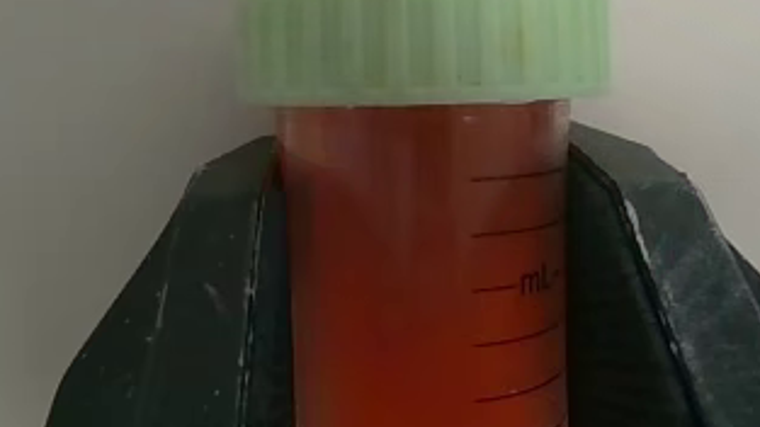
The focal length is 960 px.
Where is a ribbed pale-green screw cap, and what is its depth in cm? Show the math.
Position in the image: (440, 25)
Edge pixels: (242, 32), (606, 23)
Span in the image = √((606 - 242)² + (32 - 23)²) = 364 px
Actual span ≈ 3.1 cm
Distance from the camera = focal length × actual span / span in the image = 960 × 3.1 / 364 = 8.2 cm
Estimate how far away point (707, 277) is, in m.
0.068
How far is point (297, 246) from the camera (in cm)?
8.6
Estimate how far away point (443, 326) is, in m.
0.081
